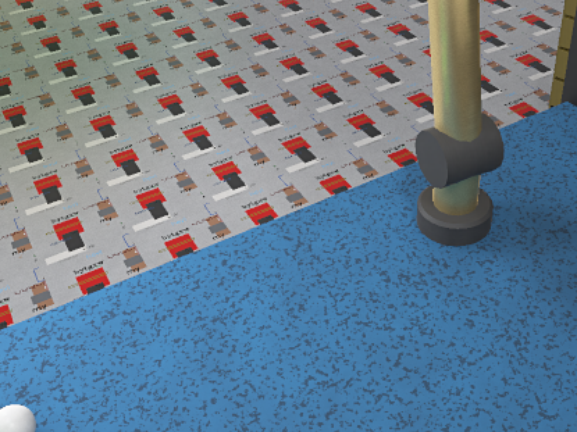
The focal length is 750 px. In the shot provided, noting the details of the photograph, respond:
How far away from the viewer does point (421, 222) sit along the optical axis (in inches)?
34.79

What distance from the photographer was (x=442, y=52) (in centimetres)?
75.4

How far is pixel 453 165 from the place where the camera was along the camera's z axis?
79.9cm

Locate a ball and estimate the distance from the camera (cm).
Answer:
(13, 427), 69.6 cm

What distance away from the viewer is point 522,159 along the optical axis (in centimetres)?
99.4

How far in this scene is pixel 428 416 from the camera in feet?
2.318

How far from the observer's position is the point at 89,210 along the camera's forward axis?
209.8cm

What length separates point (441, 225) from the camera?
0.858m
